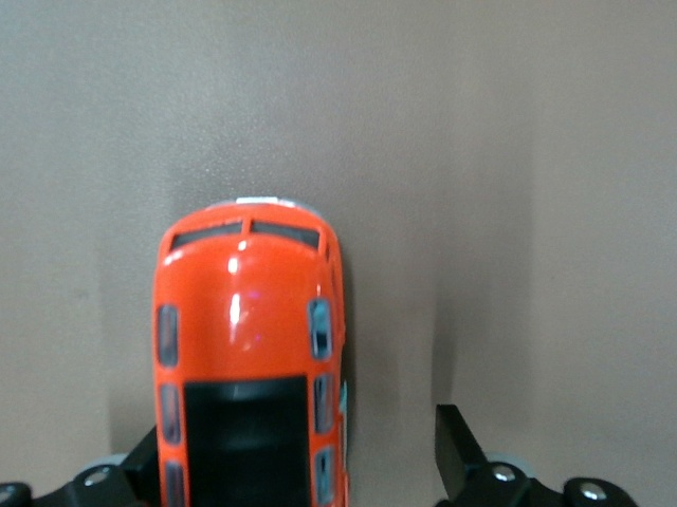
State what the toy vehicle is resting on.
The toy vehicle is resting on a plain grey surface.
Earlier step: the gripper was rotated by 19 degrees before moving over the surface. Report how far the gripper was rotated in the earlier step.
The gripper was rotated by 19 degrees.
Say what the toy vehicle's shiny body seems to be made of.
It seems to be made of glossy plastic or painted metal.
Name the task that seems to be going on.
Picking up or placing a toy vehicle
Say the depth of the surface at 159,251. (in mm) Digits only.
132
